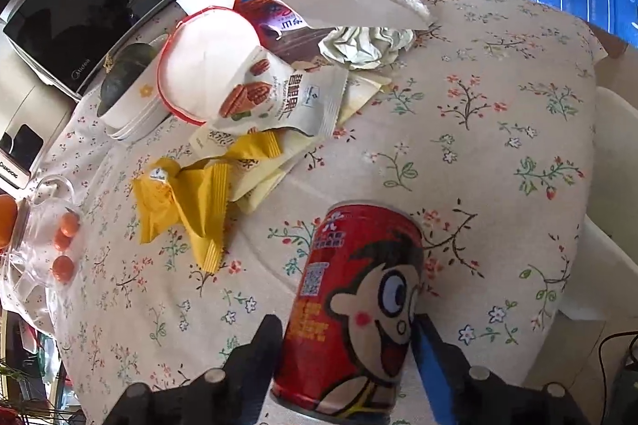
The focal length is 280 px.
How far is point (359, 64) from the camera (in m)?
0.183
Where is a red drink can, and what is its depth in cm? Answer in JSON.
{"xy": [345, 346], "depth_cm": 9.3}
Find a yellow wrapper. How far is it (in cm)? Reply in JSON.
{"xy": [176, 188], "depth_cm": 14.9}
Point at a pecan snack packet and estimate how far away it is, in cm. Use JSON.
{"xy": [269, 94], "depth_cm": 18.7}
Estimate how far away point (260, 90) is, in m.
0.183
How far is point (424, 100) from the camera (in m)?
0.177
